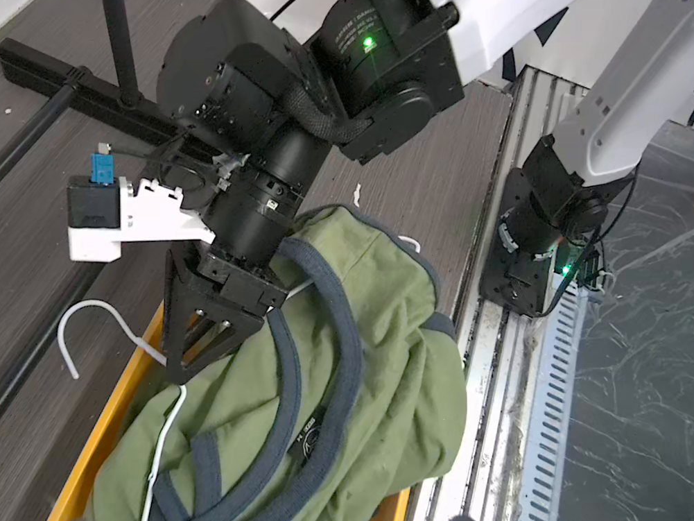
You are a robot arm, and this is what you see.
Prompt: Which is nearer to us in this shot, the spot at pixel column 205, row 105 or the spot at pixel column 556, row 170?
Response: The spot at pixel column 205, row 105 is closer to the camera.

Prompt: distance camera the spot at pixel column 301, row 492
Response: The spot at pixel column 301, row 492 sits about 28.9cm away.

Prompt: What's the z-distance of the spot at pixel column 639, row 77 from the camera?
Response: It's roughly 42.2cm from the lens.

Prompt: Is the spot at pixel column 656, row 402 more than 30cm from where the picture was taken? (yes/no)
Response: yes

Prompt: how far away is the spot at pixel column 556, row 170 from the spot at pixel column 205, row 105
Response: Somewhere around 39.6cm.

Prompt: 90cm — is the spot at pixel column 385, row 273 closer than that to the camera? (yes/no)
Response: yes

